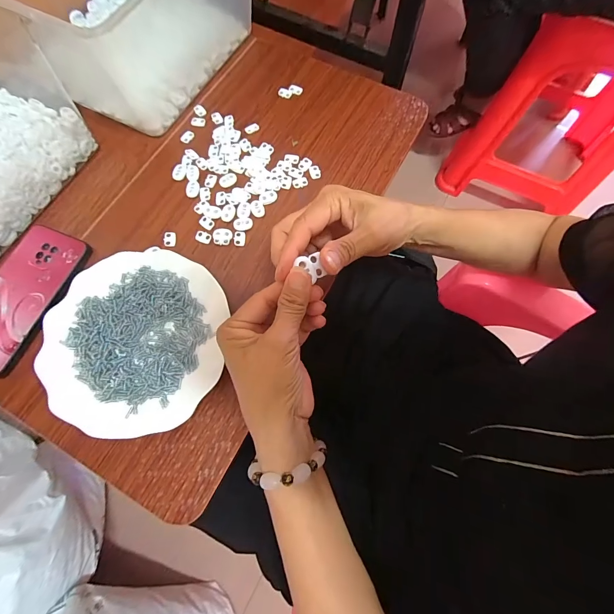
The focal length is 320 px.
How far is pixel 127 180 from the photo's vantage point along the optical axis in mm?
411

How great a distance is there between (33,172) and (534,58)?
0.931m

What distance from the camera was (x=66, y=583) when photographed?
1.811ft

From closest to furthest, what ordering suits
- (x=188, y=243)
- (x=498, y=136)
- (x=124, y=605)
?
(x=188, y=243), (x=124, y=605), (x=498, y=136)

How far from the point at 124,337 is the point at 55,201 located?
0.213 metres

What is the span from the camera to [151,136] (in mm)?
425

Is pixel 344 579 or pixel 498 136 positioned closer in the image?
pixel 344 579

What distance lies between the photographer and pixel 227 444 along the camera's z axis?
1.020 ft

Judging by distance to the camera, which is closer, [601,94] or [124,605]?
[124,605]

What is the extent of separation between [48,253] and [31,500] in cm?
43.4

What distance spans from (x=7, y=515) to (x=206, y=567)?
0.431 metres

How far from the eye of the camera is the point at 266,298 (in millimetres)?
243

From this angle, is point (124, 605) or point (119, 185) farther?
point (124, 605)

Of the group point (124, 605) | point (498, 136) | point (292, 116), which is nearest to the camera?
point (292, 116)

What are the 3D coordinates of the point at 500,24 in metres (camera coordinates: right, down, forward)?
(0.389, -0.567, 0.645)

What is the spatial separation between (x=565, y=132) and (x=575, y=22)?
58.9 centimetres

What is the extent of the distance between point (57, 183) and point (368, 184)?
384 millimetres

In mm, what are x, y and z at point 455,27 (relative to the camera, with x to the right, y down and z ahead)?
(564, -1059, 1217)

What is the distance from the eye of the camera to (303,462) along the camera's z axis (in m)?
0.222

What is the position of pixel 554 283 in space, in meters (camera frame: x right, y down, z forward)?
(0.287, -0.027, 0.373)

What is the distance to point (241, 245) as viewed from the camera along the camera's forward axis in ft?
1.240

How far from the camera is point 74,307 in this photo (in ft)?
1.110

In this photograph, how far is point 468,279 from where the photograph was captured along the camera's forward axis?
40.3 centimetres
